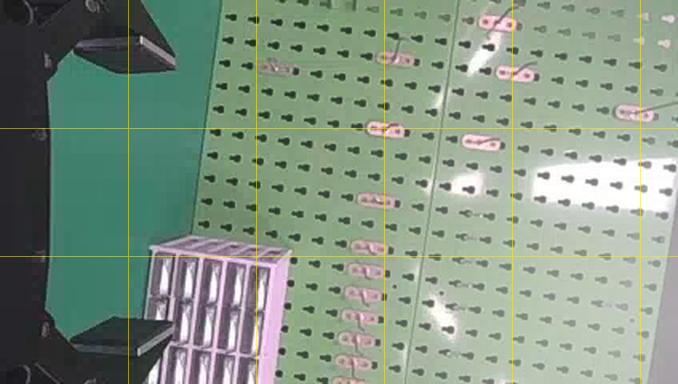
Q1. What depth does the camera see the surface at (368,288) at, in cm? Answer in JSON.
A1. {"estimate_cm": 73.0}

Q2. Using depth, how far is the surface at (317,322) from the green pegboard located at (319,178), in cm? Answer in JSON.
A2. {"estimate_cm": 30.7}

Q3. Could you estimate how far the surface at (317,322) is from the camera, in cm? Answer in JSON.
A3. {"estimate_cm": 73.6}

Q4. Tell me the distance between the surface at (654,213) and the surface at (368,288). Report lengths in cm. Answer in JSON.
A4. {"estimate_cm": 61.0}

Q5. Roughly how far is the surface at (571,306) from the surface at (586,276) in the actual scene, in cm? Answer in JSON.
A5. {"estimate_cm": 7.0}

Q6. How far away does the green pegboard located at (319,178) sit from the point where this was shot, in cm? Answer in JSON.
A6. {"estimate_cm": 73.1}

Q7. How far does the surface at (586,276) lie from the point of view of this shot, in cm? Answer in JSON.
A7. {"estimate_cm": 71.2}

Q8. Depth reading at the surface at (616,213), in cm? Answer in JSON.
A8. {"estimate_cm": 71.0}

